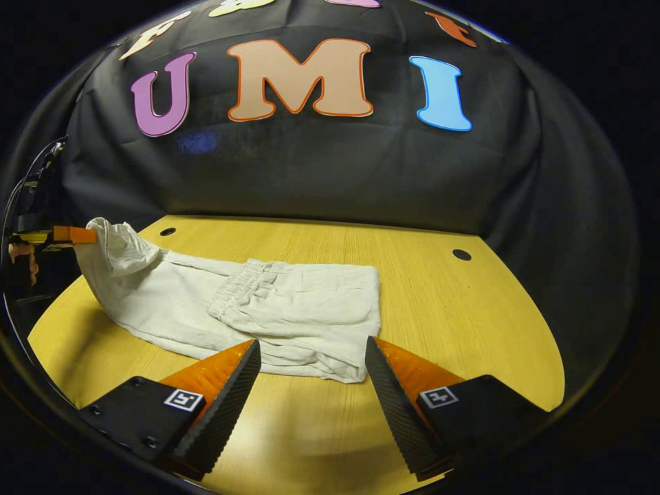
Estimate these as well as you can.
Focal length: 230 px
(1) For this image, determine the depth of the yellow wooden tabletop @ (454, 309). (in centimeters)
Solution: 35.0 centimeters
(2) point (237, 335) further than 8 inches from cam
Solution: Yes
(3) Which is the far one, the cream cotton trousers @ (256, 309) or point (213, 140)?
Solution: Point (213, 140)
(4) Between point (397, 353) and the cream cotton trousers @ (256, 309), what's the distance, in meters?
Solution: 0.244 meters
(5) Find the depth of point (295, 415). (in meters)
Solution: 0.181 meters
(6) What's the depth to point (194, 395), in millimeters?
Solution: 58 millimeters
